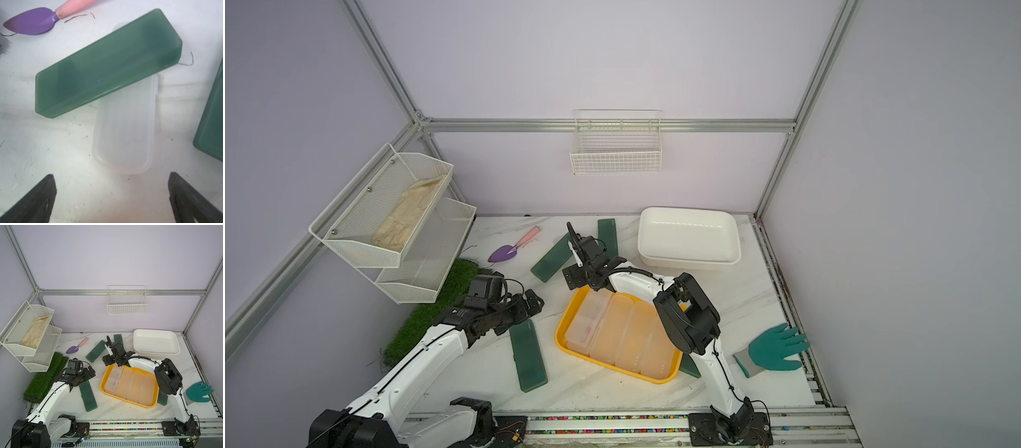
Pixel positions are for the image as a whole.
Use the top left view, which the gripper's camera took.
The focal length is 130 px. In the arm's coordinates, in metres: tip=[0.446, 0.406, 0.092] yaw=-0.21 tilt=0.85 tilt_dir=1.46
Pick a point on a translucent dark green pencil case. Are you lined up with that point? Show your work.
Translucent dark green pencil case: pixel (107, 63)
Going straight down, the gripper lands at: (116, 173)
Offset right in the picture: about -0.006 m
Offset up in the picture: about 0.118 m
Picture right, in the arm's axes = (cos(yaw), sin(yaw)) = (cos(-0.21), sin(-0.21)) = (0.978, -0.208)
Picture up, in the arm's axes = (-sin(yaw), cos(yaw)) = (0.208, 0.978)
Move = offset right * picture right + offset up * picture up = -0.006 * (0.978, -0.208) + 0.118 * (0.208, 0.978) = (0.019, 0.117) m
Target = tip + move = (0.446, 0.406) + (0.019, 0.117) = (0.465, 0.523) m
Length of the move = sqrt(0.019^2 + 0.117^2) = 0.119 m
Lined up (within 0.02 m)? 0.119 >= 0.02, so no
